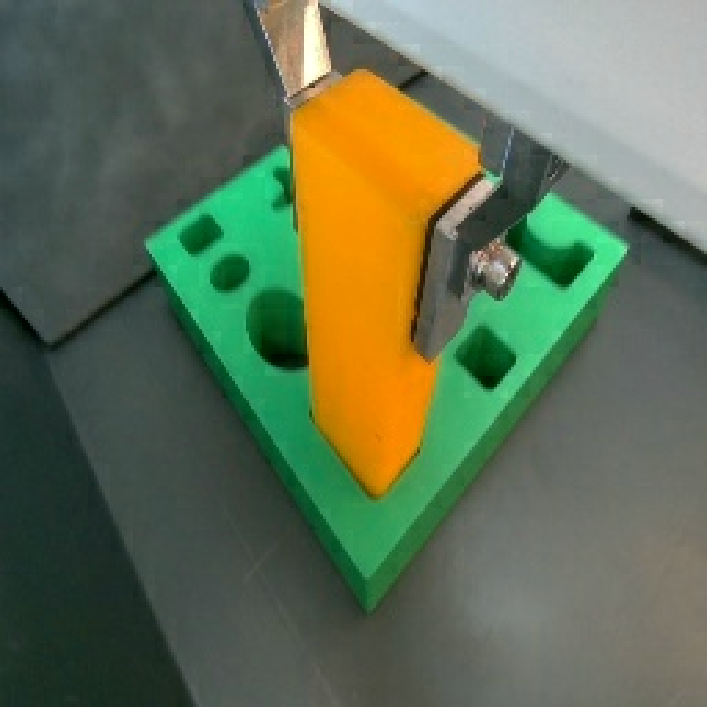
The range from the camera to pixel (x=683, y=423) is 27.2cm.
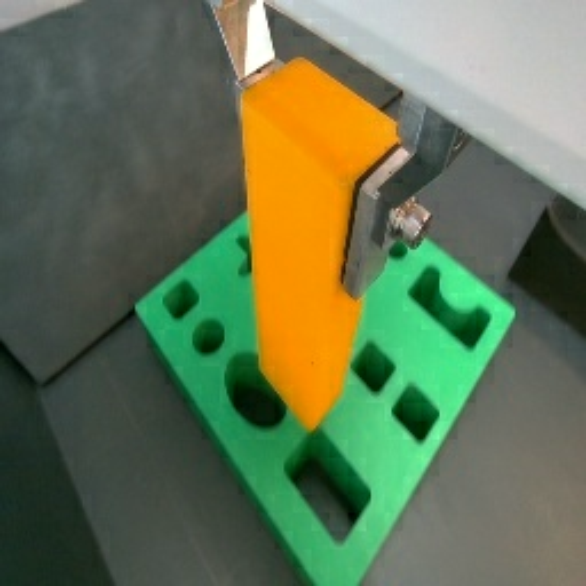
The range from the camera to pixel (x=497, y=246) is 40.1cm.
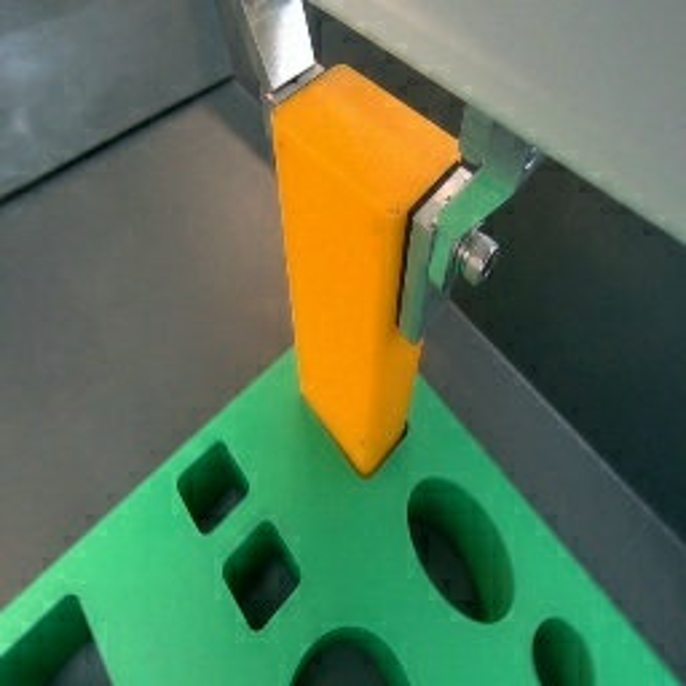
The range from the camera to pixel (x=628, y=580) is 23.9cm.
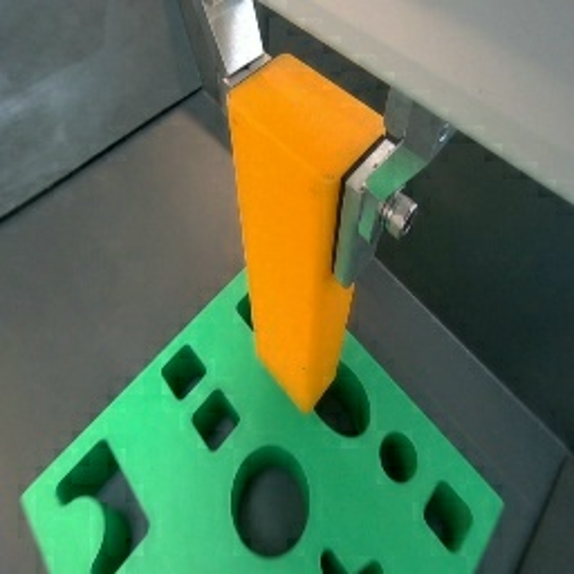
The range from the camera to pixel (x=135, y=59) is 45.5cm.
